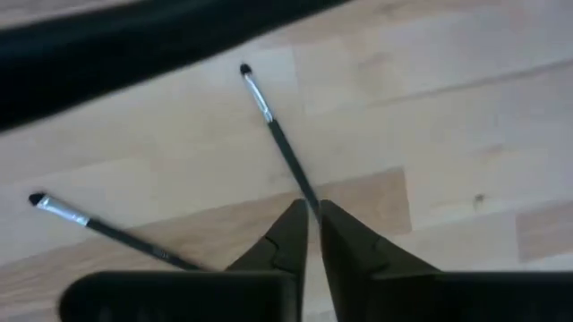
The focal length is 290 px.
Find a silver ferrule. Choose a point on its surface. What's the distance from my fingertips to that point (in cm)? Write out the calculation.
Where the fingertips would meet: at (315, 214), depth ~ 11.0 cm
Silver ferrule: at (50, 205), depth ~ 17.7 cm
Forward = object depth - fingertip depth = 17.7 - 11.0 = 6.7 cm
Right of the fingertips ~ -15.7 cm
Down from the fingertips ~ 0.7 cm
Total distance = sqrt(forward**2 + right**2 + down**2) = sqrt(6.7**2 + (-15.7)**2 + 0.7**2) = 17.1 cm
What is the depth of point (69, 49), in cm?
16.3
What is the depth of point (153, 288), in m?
0.035
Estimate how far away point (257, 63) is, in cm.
17.0
